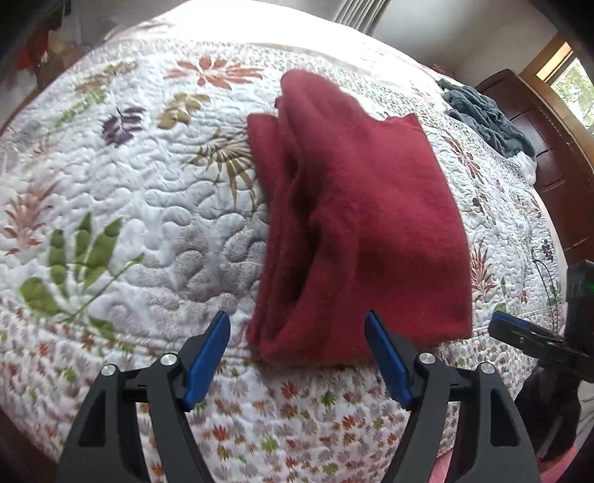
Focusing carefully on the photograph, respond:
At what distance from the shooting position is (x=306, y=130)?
13.9 centimetres

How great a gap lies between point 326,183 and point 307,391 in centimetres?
14.6

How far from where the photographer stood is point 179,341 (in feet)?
0.432

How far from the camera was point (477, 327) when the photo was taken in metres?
0.252

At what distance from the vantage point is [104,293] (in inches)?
4.57

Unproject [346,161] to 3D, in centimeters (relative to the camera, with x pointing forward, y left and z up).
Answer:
(13.7, -3.2, 5.9)

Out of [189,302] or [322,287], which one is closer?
[322,287]

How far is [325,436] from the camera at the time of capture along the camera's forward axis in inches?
5.30

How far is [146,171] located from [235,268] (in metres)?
0.123

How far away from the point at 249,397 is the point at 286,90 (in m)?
0.238

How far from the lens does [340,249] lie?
0.402 feet

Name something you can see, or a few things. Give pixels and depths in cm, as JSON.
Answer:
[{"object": "bed", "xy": [149, 208], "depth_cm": 15.4}, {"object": "red sweater", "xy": [356, 223], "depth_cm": 13.0}]

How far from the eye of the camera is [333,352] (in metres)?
0.129

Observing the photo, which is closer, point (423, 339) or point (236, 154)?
point (423, 339)

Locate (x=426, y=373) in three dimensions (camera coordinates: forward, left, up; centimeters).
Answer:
(6.2, -4.5, -4.2)

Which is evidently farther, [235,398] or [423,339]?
[423,339]

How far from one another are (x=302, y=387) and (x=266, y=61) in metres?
0.540

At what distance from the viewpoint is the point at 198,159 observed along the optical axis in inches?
7.47
